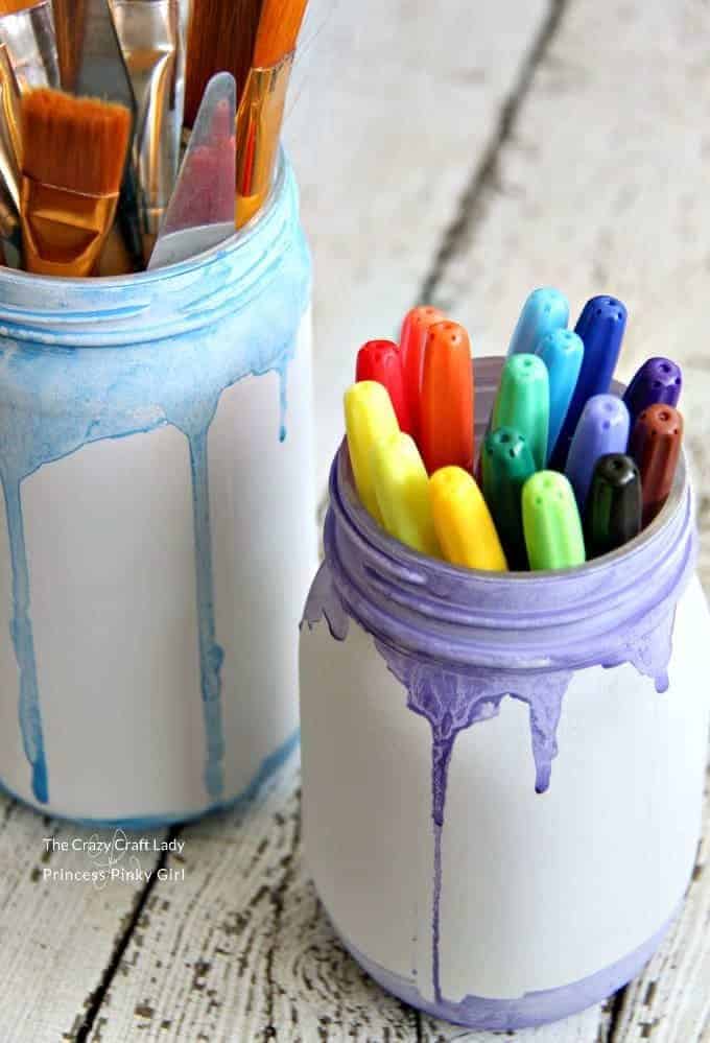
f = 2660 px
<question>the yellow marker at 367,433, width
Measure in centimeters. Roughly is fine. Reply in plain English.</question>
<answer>Close to 1 cm.</answer>
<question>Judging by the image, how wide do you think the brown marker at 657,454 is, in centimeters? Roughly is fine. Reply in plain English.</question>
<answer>About 1 cm across.</answer>
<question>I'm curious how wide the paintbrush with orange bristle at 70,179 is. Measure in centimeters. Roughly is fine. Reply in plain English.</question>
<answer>2 cm</answer>
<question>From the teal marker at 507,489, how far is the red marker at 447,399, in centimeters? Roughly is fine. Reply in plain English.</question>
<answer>They're about 2 cm apart.</answer>
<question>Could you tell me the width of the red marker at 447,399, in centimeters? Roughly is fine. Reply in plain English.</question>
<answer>I'd put it at 1 cm.</answer>
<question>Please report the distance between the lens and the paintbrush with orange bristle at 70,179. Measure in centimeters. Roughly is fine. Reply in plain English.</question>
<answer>About 53 cm from the camera.</answer>
